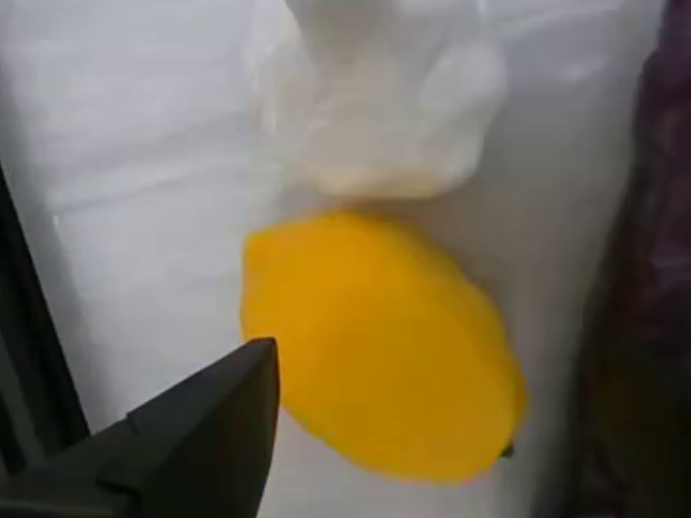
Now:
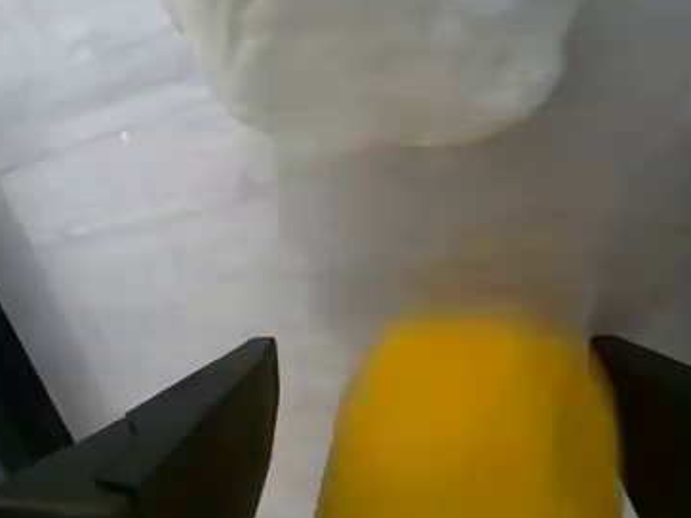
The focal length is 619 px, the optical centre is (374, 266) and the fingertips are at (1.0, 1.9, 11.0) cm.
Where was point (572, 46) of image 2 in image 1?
[488, 145]
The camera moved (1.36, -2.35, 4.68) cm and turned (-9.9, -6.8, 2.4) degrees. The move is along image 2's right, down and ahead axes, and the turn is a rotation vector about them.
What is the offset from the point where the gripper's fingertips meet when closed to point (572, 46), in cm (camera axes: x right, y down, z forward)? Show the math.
In image 1: (488, 145)
Lens distortion: small
Without the rotation = (488, 145) rotated by (9.9, 6.8, -2.4) degrees = (566, 16)
Parallax in y = 16 - 46 = -30 px
Pixels from centre = 16 - 266 = -250 px
Depth = (focal length * move down - pixels from centre * move ahead) / parallax = (619 * (-2.35) - (-250) * 4.68) / (-30) = (-1454.65 - (-1170)) / (-30) = -284.65 / (-30) = 9.5 cm
Right of the camera = (x - centre x) * depth / focal length = (572 - 374) * 9.5 / 619 = 3.0 cm
Down from the camera = (y - centre y) * depth / focal length = (46 - 266) * 9.5 / 619 = -3.4 cm
From the fingertips = (right, down, depth) - fingertips = (3.0, -3.4, 9.5) - (1.0, 1.9, 11.0) = (2.0, -5.3, -1.5) cm
Is that point where the fingertips would close? no
